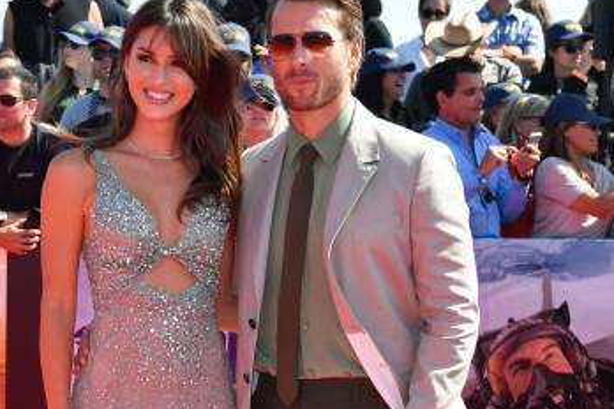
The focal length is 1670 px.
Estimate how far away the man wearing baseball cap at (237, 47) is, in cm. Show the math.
Edges: (227, 22), (246, 77)
Actual size ~ 28.1 cm
Size in the image = sqrt((246 - 227)**2 + (77 - 22)**2) = 58 px
Distance from the camera = focal length * actual size / size in the image = 1670 * 28.1 / 58 = 809.1 cm
